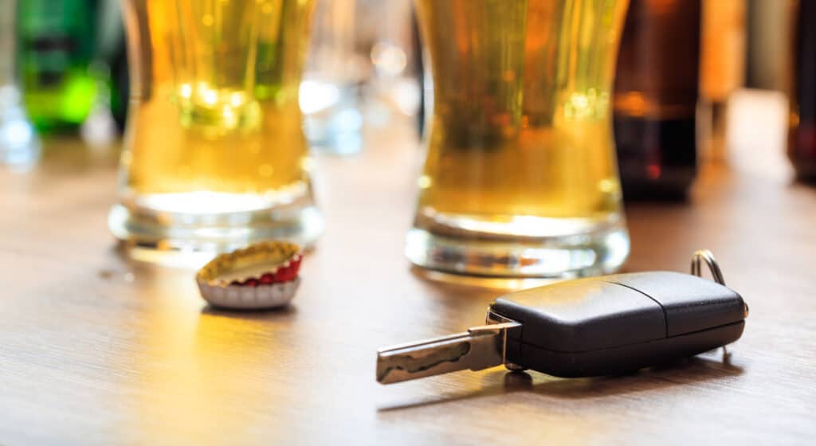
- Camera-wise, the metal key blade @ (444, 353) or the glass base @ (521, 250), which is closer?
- Going with the metal key blade.
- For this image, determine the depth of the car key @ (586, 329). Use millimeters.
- The car key @ (586, 329) sits about 405 millimeters away.
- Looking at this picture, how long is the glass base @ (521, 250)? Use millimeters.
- I'd guess 72 millimeters.
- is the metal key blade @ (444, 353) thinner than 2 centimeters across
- Yep.
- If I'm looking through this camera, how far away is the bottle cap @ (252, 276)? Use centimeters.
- The depth is 49 centimeters.
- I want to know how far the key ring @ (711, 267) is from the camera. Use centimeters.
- Looks like 46 centimeters.
